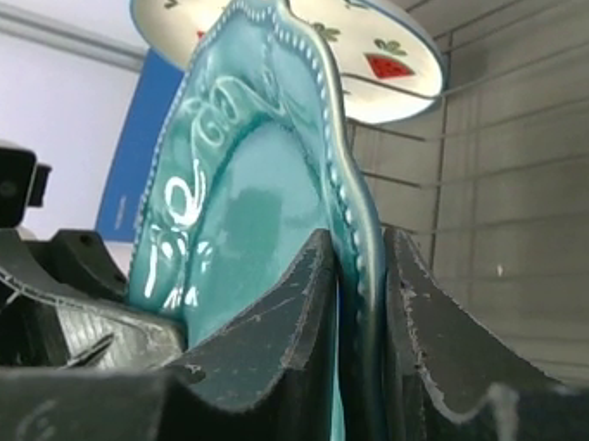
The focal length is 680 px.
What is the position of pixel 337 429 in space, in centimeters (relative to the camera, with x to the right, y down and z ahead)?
(0.8, 3.6, 12.0)

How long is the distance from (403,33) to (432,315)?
33.3cm

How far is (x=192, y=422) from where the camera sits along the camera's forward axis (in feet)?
0.142

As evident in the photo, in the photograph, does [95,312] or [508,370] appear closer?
[508,370]

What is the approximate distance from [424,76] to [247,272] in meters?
0.259

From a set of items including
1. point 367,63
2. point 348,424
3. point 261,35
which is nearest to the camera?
point 348,424

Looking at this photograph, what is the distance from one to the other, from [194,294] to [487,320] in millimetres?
198

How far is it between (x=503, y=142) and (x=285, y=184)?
0.791 ft

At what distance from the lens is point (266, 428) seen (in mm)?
54

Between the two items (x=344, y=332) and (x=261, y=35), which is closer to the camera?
(x=344, y=332)

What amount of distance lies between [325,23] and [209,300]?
0.226m

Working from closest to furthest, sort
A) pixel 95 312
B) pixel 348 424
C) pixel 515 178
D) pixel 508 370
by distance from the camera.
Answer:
1. pixel 508 370
2. pixel 348 424
3. pixel 95 312
4. pixel 515 178

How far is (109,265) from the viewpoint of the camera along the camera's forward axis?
13.15 inches

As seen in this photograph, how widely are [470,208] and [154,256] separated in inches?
8.55

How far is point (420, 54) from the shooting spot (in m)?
0.414

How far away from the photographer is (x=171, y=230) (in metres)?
0.268

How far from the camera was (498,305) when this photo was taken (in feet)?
1.259

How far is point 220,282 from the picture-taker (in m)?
0.245

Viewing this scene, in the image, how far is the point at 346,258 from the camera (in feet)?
0.410

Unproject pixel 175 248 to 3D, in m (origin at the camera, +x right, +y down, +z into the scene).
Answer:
(-0.045, 0.010, 0.269)

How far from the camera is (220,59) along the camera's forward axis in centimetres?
21.6

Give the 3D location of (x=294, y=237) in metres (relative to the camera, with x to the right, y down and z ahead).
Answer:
(0.000, 0.005, 0.194)

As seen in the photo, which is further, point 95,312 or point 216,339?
point 95,312
